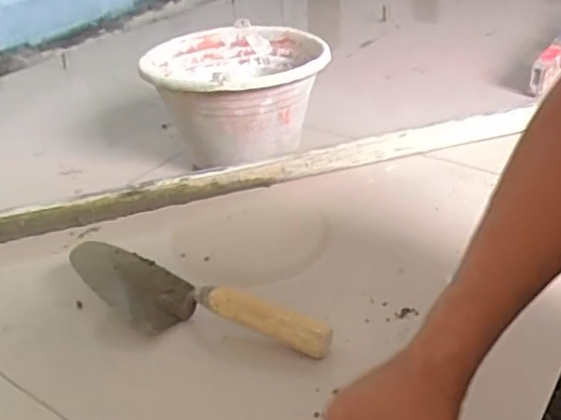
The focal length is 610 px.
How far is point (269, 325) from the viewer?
1.869 ft

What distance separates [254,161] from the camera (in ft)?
2.692

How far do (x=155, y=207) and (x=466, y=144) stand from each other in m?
0.459

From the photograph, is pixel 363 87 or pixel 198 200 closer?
pixel 198 200

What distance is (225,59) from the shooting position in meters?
0.937

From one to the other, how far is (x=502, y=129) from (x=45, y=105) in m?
0.865

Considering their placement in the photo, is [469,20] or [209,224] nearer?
[209,224]

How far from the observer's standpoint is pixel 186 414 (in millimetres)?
520

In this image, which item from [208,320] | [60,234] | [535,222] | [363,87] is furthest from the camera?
[363,87]

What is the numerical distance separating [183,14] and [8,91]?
0.586 m

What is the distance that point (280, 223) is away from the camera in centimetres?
83.2

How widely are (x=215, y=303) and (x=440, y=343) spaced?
0.258 meters

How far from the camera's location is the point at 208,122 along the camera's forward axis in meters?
0.776

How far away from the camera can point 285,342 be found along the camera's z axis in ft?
1.884

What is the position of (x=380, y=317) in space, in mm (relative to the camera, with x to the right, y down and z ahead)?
(101, 108, 617)

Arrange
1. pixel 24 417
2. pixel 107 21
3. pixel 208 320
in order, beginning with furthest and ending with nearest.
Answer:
pixel 107 21, pixel 208 320, pixel 24 417

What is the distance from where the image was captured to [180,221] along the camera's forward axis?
0.799m

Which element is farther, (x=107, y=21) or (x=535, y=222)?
(x=107, y=21)

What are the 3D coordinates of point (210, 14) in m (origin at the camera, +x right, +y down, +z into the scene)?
(-0.195, -0.545, 1.709)

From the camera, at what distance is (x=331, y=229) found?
0.857 m

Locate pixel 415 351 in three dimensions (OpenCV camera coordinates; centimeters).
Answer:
(8.4, 8.8, 38.0)

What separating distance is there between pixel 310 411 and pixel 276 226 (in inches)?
13.63

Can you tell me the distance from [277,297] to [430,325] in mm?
494
